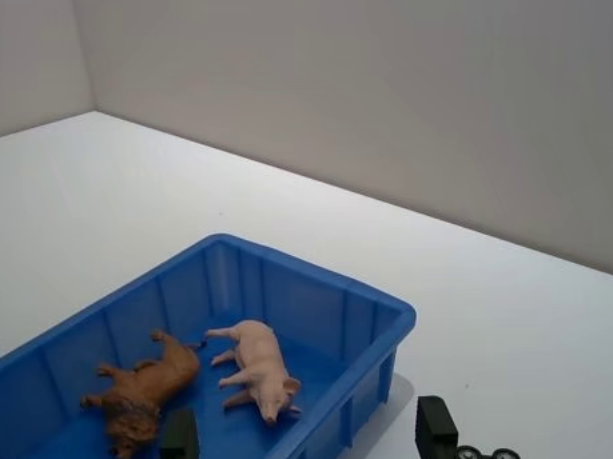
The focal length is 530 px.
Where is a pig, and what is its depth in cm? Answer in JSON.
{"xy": [265, 376], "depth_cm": 34.6}
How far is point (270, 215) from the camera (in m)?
0.586
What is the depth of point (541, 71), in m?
0.454
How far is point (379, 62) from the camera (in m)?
0.544
